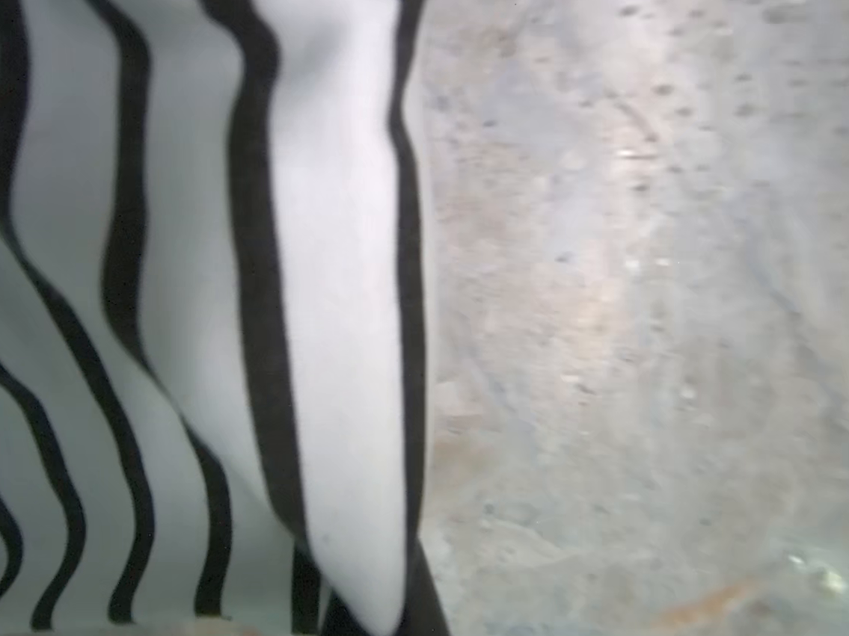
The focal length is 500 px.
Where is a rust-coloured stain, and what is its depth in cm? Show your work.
Position in the image: (703, 610)
Endpoints: (656, 629), (754, 589)
Size in the image = √((754 - 656)² + (629 - 589)²) = 106 px
Physical size ≈ 2.7 cm
Distance = focal length × physical size / size in the image = 500 × 2.7 / 106 = 12.7 cm
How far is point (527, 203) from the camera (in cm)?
10.6
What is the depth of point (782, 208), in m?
0.10
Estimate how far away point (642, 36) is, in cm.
9.7
